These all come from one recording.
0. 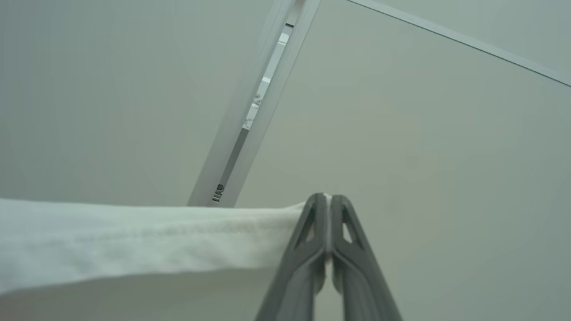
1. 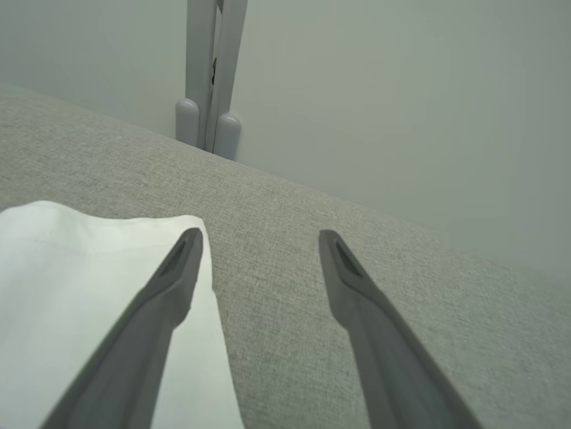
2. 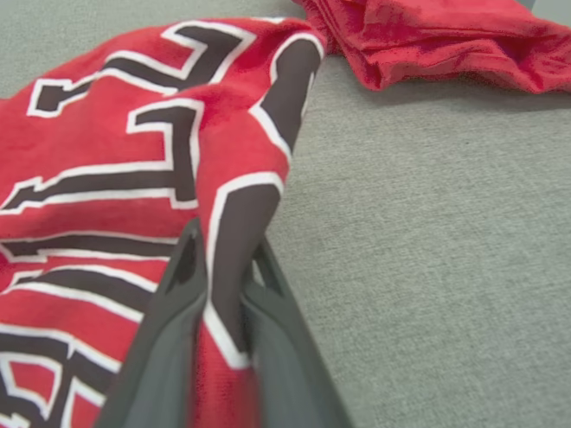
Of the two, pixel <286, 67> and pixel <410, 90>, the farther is pixel <410, 90>.
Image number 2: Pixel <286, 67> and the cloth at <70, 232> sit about 2.8 inches from each other.
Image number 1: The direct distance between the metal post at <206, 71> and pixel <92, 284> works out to 15.6 inches.
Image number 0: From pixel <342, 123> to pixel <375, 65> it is 5.8 inches.
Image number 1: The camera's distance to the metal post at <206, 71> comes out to 17.0 inches.
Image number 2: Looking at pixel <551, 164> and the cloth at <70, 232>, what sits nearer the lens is the cloth at <70, 232>.
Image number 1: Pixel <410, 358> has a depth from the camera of 2.6 inches.
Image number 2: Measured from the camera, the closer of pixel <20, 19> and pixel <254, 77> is pixel <254, 77>.
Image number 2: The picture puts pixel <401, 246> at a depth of 7.1 inches.
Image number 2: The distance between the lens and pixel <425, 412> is 5.6 inches.
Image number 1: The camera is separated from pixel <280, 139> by 19.2 inches.
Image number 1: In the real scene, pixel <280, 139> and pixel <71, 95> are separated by 15.3 inches, point to point.
